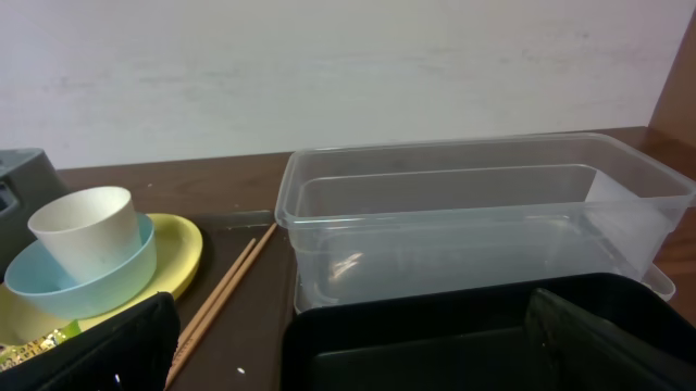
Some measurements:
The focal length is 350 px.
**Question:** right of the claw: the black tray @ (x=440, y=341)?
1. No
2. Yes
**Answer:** 2

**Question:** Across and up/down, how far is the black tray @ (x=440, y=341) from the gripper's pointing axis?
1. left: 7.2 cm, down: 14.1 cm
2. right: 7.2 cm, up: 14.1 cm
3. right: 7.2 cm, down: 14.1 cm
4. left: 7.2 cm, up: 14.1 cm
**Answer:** 3

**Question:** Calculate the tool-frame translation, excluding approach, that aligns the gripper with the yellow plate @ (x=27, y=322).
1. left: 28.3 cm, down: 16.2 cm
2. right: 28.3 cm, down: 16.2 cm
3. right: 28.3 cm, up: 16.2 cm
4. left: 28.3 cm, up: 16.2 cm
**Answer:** 1

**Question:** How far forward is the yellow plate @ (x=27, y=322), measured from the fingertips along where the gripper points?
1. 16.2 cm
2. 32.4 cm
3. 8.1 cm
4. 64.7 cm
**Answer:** 1

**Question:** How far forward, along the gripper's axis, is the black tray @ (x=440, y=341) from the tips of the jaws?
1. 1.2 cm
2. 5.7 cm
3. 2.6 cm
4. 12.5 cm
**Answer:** 4

